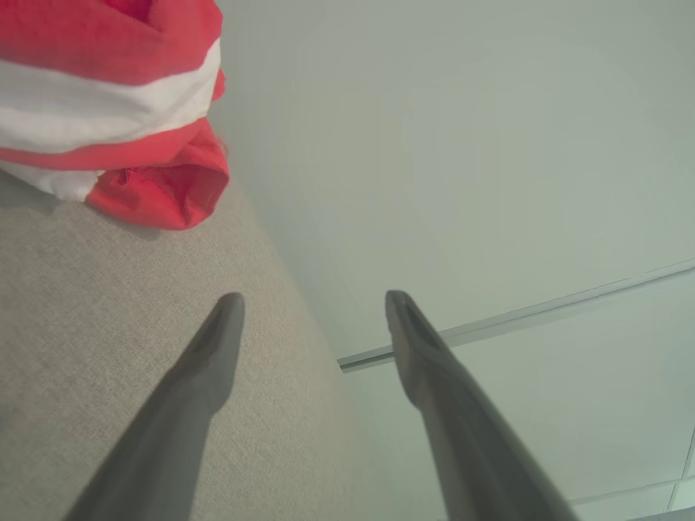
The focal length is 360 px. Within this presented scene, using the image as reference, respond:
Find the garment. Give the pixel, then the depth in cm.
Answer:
(68, 93), 10.0 cm

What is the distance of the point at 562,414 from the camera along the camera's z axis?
3.439ft

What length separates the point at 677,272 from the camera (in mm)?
821

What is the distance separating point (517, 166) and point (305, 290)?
0.519m

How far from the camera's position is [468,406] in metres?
0.069

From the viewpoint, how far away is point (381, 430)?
1.117 metres

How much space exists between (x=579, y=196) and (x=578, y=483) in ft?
3.463

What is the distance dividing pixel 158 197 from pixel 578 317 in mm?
968

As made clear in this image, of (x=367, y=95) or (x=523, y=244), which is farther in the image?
(x=523, y=244)

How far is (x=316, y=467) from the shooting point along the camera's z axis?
0.339m

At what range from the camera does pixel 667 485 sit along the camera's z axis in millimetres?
1142

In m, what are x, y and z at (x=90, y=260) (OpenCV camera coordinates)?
(-0.130, 0.000, 0.170)

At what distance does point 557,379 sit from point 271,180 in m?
0.908

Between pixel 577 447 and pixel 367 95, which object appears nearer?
pixel 367 95

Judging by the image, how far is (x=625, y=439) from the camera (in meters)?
1.098

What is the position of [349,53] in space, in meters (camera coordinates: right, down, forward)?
(0.002, -0.355, 0.626)

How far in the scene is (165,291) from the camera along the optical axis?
0.705ft

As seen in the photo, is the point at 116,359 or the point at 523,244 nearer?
the point at 116,359
